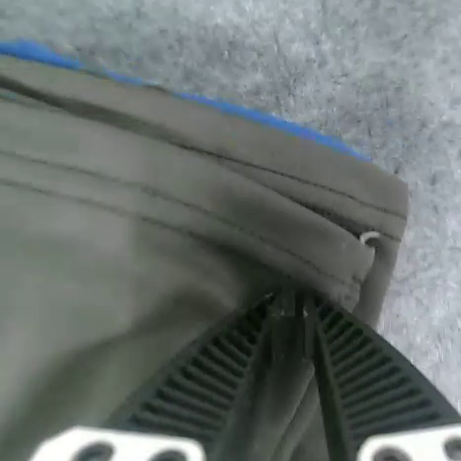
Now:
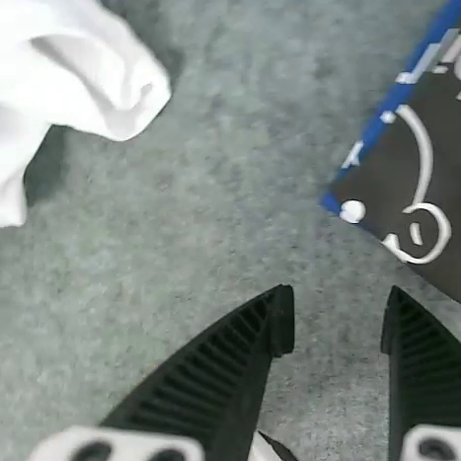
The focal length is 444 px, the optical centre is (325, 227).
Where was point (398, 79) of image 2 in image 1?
out of view
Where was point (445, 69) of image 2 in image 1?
out of view
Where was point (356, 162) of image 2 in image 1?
out of view
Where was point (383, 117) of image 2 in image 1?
out of view
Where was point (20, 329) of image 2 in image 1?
out of view
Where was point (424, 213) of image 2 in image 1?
out of view
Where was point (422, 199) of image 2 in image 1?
out of view
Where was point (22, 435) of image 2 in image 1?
out of view
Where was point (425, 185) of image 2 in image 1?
out of view
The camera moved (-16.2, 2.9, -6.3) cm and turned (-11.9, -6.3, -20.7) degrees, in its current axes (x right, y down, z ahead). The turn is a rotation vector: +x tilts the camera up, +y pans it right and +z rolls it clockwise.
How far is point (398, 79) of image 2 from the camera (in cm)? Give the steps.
In image 1: out of view, so can't triangulate
Depth by eye ≈ 21.3 cm
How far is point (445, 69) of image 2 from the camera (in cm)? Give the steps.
In image 1: out of view, so can't triangulate
Depth by eye ≈ 18.1 cm
